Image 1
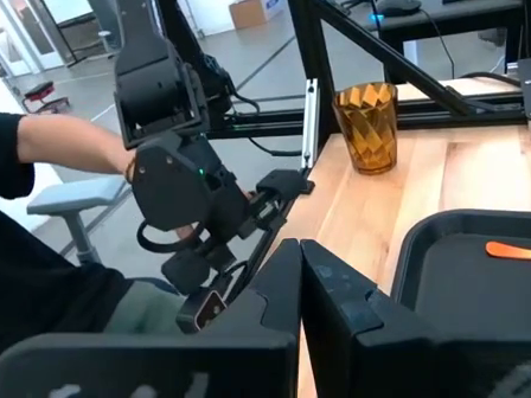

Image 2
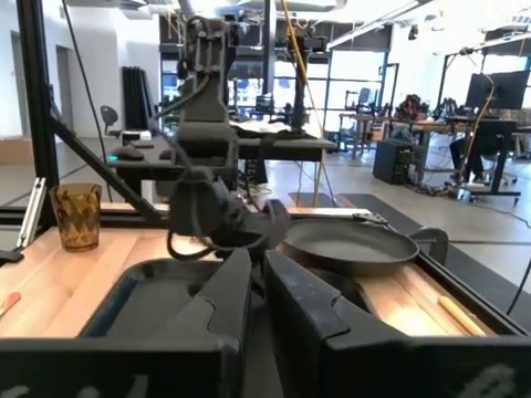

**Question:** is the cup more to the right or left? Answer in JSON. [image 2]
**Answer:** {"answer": "left"}

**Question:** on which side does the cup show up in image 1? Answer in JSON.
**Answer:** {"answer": "right"}

